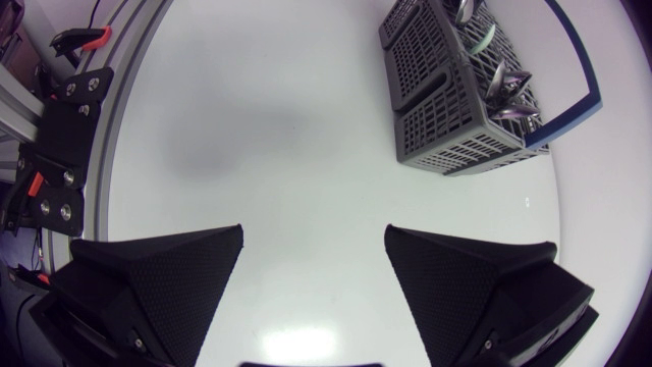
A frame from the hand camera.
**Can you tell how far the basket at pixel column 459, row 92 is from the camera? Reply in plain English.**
Around 14.5 cm.

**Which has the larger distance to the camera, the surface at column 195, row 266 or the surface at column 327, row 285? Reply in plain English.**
Looks like the surface at column 327, row 285.

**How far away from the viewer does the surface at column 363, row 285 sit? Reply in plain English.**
Close to 19.6 cm.

